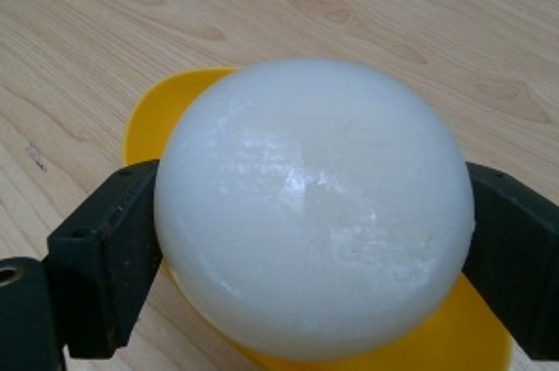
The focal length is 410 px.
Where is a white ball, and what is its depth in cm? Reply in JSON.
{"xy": [314, 195], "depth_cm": 7.2}
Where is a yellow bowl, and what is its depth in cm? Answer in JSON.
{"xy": [447, 360], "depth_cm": 10.1}
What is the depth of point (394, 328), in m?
0.069
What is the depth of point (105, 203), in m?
0.075
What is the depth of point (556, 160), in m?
0.188
